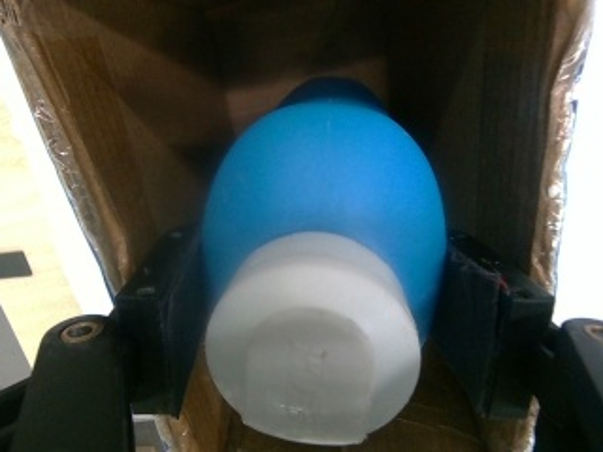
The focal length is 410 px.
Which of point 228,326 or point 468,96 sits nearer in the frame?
point 228,326

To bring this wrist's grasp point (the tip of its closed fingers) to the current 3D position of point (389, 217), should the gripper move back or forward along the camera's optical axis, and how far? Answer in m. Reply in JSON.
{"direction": "back", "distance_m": 0.037}

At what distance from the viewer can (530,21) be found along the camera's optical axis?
0.081 meters

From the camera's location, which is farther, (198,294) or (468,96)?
(468,96)

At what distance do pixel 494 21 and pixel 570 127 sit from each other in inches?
1.31

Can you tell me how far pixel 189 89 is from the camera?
0.167 metres

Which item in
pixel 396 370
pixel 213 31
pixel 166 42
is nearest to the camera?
pixel 396 370

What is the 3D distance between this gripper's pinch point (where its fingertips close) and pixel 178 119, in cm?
7.4

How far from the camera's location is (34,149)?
25.4cm

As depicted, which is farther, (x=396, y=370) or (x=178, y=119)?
(x=178, y=119)

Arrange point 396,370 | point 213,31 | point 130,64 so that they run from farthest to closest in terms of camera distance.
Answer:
point 213,31, point 130,64, point 396,370

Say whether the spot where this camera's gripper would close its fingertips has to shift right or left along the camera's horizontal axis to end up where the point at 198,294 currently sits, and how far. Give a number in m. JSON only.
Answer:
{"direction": "left", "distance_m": 0.024}

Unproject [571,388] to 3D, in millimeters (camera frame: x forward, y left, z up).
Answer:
(64, -40, -24)

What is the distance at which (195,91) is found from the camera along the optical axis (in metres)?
0.176

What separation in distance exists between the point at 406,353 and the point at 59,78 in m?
0.083

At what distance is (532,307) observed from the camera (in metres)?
0.070

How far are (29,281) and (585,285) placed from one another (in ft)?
1.301

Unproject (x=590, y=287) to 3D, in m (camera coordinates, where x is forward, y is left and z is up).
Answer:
(0.279, -0.189, -0.040)

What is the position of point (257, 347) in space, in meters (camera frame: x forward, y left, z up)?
(0.063, 0.007, -0.019)

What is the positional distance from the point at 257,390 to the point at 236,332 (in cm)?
1.0

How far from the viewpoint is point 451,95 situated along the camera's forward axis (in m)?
0.128

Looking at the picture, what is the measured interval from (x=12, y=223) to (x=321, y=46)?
25.0 cm

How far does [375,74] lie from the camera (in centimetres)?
22.7

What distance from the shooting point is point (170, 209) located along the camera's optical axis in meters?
0.112

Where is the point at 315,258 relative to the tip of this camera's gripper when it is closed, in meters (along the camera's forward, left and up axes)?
(-0.049, 0.000, 0.002)

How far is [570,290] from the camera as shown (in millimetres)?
281

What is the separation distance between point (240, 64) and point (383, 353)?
206mm
